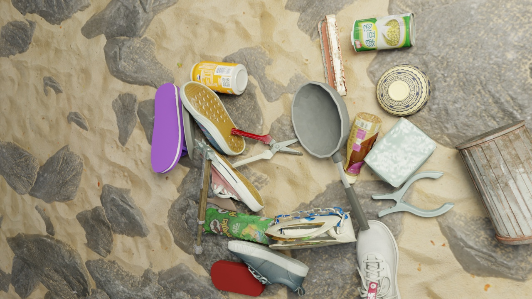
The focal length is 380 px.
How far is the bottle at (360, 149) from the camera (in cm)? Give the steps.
Edges: (373, 114), (348, 182)
Actual size parallel to the image plane ≈ 16.5 cm
Size in the image = √((373 - 348)² + (182 - 114)²) = 72 px
Depth = focal length × actual size / size in the image = 380 × 16.5 / 72 = 87.1 cm
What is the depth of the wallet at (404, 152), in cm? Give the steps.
Edges: (421, 130), (378, 176)
Actual size parallel to the image plane ≈ 13.6 cm
Size in the image = √((421 - 378)² + (176 - 130)²) = 63 px
Depth = focal length × actual size / size in the image = 380 × 13.6 / 63 = 82.0 cm
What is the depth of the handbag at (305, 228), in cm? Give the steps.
Edges: (265, 235), (352, 222)
Actual size parallel to the image plane ≈ 20.2 cm
Size in the image = √((352 - 265)² + (235 - 222)²) = 88 px
Depth = focal length × actual size / size in the image = 380 × 20.2 / 88 = 87.2 cm
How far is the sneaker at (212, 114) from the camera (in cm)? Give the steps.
Edges: (187, 82), (238, 154)
Actual size parallel to the image plane ≈ 23.7 cm
Size in the image = √((238 - 187)² + (154 - 82)²) = 88 px
Depth = focal length × actual size / size in the image = 380 × 23.7 / 88 = 102.3 cm
